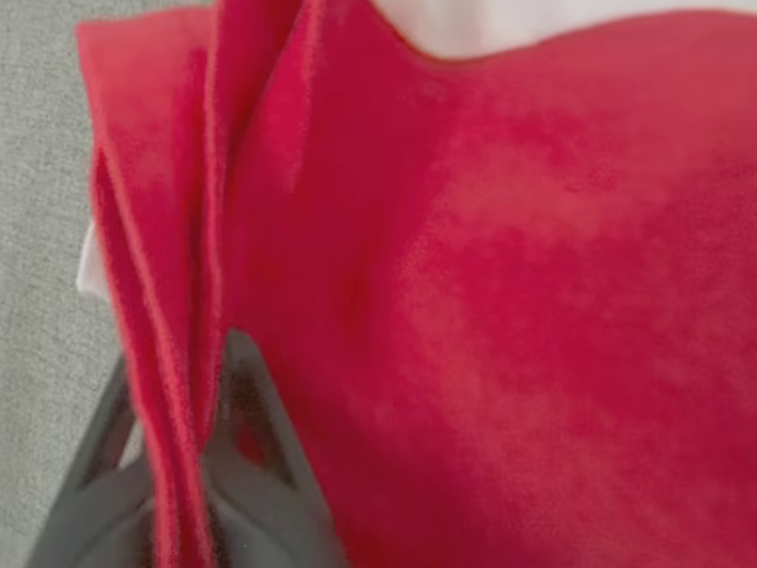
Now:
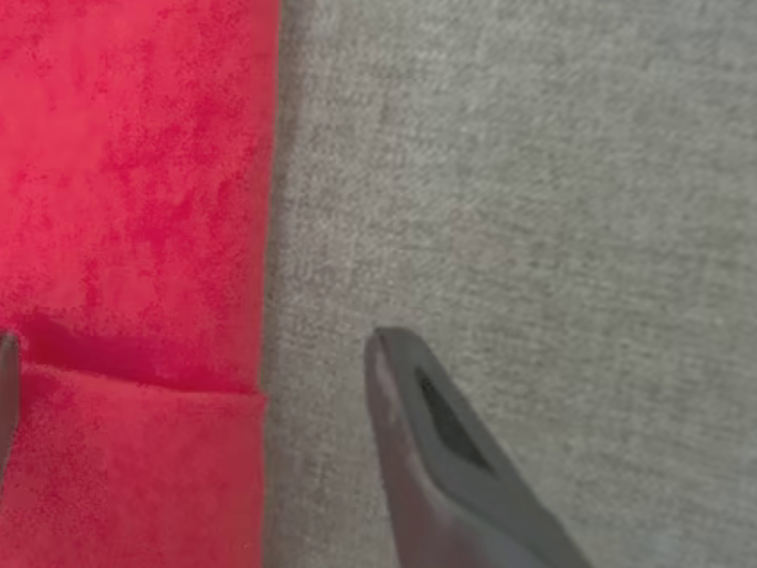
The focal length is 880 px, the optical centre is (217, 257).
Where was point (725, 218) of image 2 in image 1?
out of view
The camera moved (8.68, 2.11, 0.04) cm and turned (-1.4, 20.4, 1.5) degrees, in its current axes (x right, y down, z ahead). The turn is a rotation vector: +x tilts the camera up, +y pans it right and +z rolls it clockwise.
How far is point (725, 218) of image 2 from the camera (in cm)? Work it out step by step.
Match in image 1: out of view, so can't triangulate
Depth ≈ 10.2 cm
